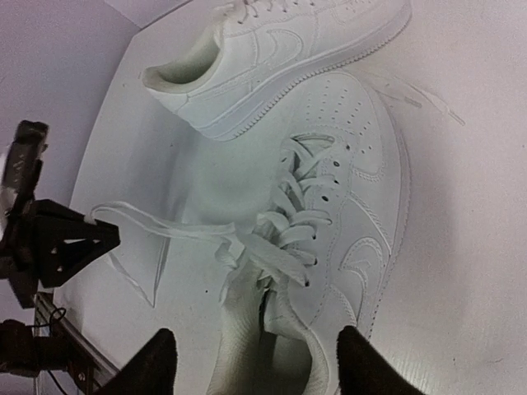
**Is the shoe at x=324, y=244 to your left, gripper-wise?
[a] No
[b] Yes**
a

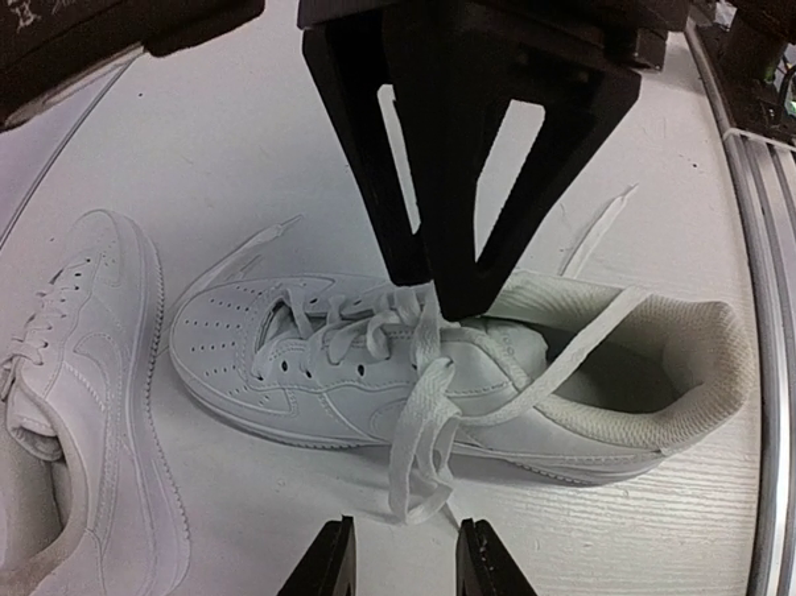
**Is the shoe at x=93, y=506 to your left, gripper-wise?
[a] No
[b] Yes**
b

